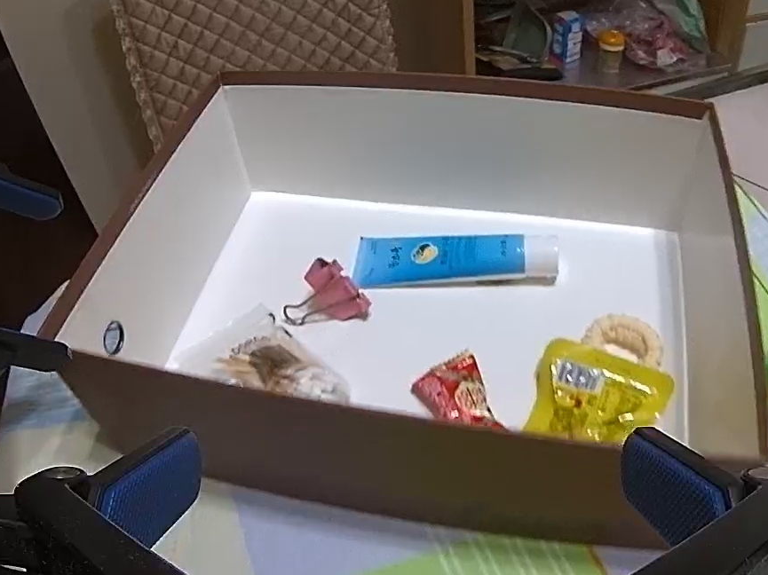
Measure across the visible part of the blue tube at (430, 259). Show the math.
True span ≈ 13.9 cm
Opposite edges: (355, 263), (557, 254)
Span in the image = √((557 − 355)² + (263 − 254)²) = 202 px
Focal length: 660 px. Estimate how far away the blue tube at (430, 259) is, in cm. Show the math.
Distance = focal length × true span / span in the image = 660 × 13.9 / 202 = 45.4 cm
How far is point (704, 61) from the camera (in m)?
1.149
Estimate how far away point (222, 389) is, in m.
0.270
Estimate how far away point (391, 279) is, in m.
0.446
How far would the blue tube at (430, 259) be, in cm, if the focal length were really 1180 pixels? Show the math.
Distance = focal length × true span / span in the image = 1180 × 13.9 / 202 = 81.2 cm
